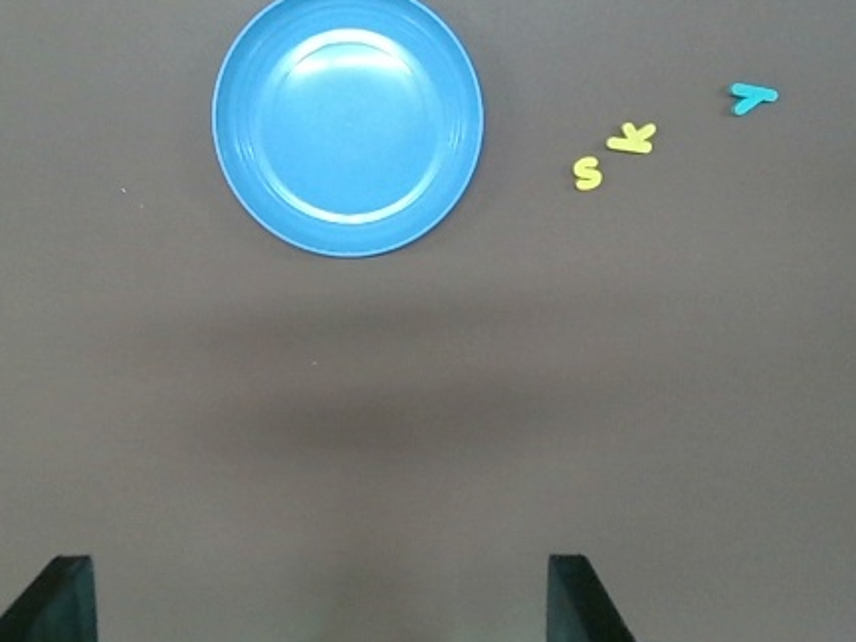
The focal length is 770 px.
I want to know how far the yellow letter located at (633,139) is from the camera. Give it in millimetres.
580 millimeters

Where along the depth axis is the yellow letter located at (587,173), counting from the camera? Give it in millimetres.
586 millimeters

